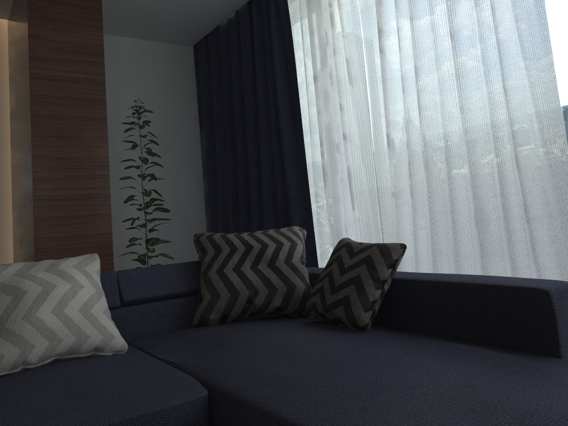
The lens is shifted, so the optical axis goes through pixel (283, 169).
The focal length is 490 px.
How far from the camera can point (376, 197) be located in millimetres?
2959

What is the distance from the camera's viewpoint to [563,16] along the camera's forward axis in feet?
7.13

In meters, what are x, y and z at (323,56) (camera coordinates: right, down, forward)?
(0.27, -0.78, 3.39)

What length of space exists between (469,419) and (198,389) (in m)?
0.77

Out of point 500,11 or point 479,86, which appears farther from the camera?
point 479,86

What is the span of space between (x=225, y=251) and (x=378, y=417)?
140 centimetres

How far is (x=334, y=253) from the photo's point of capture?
7.28ft

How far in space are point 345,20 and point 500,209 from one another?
1558mm

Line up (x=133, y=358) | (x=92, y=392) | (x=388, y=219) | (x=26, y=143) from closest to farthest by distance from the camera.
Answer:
(x=92, y=392) → (x=133, y=358) → (x=388, y=219) → (x=26, y=143)

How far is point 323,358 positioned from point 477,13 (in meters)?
1.79

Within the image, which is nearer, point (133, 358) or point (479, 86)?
point (133, 358)

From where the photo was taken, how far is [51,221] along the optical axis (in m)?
2.97

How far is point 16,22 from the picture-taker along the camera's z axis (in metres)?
3.46

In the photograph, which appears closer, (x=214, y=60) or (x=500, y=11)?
(x=500, y=11)

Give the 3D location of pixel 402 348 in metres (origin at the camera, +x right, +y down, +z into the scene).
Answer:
(0.39, 0.58, 1.59)

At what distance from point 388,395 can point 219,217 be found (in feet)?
11.2

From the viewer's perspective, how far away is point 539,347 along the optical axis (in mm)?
1511

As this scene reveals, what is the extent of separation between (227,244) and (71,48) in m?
1.76

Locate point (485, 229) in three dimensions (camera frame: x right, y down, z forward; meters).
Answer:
(0.96, 0.29, 2.35)

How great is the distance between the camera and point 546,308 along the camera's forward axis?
149 centimetres

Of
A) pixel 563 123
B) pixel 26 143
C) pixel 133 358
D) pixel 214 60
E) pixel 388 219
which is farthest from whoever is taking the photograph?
pixel 214 60

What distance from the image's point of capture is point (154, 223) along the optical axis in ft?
14.4

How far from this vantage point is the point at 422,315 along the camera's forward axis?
6.15 ft
